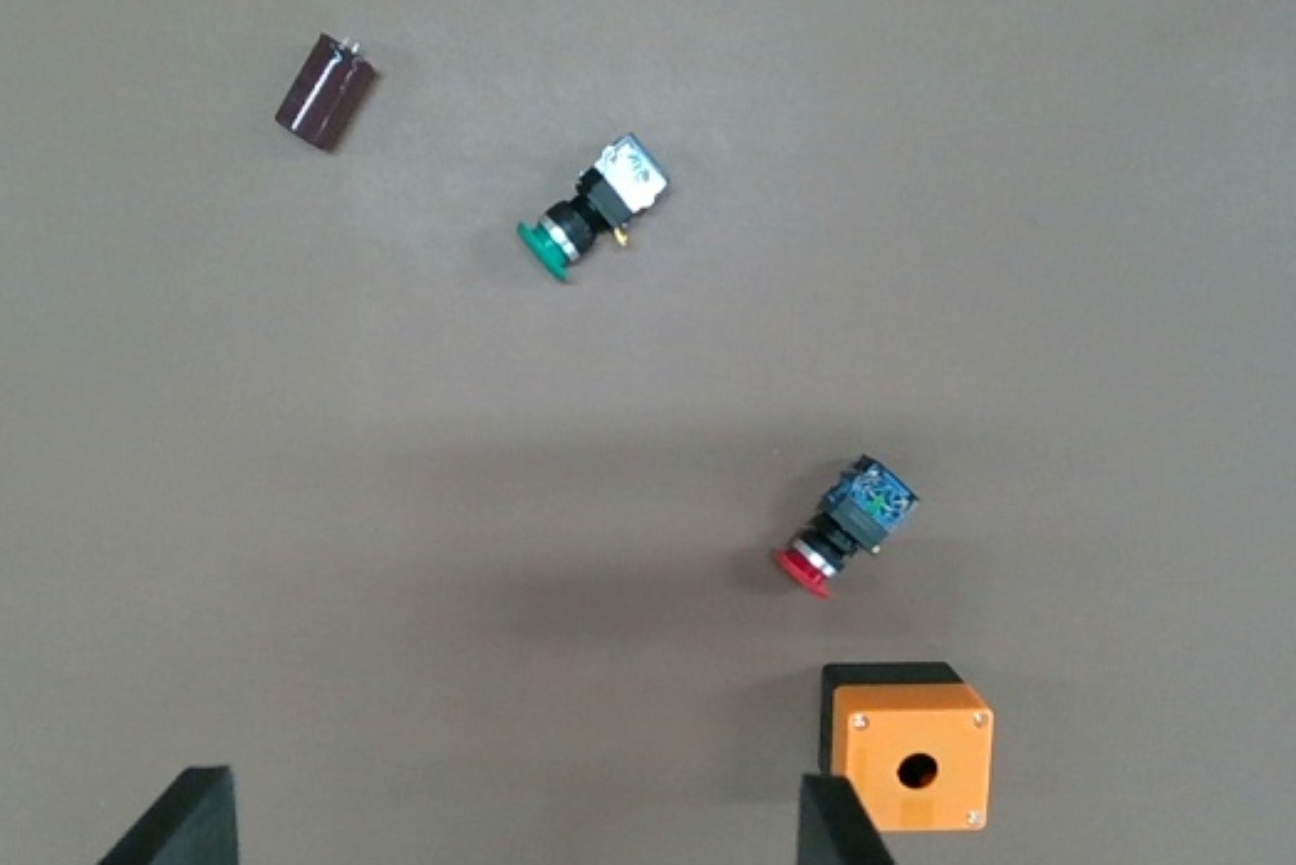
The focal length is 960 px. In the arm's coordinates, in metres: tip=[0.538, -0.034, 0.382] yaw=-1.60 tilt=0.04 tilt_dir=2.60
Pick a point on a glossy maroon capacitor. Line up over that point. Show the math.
Glossy maroon capacitor: at (330, 83)
Spot straight below the gripper: (577, 446)
Gap right in the picture ≈ -0.122 m
Gap up in the picture ≈ 0.194 m
Picture right, in the arm's axes = (cos(yaw), sin(yaw)) = (cos(-1.60), sin(-1.60)) = (-0.029, -1.000)
Picture up, in the arm's axes = (-sin(yaw), cos(yaw)) = (1.000, -0.029)
Move = gap right × picture right + gap up × picture up = -0.122 × (-0.029, -1.000) + 0.194 × (1.000, -0.029) = (0.198, 0.116) m
Target = tip + move = (0.538, -0.034) + (0.198, 0.116) = (0.736, 0.082) m
Length of the move = √(0.198² + 0.116²) = 0.229 m
Lined up before the move (within 0.02 m)? 0.229 ≥ 0.02, so no
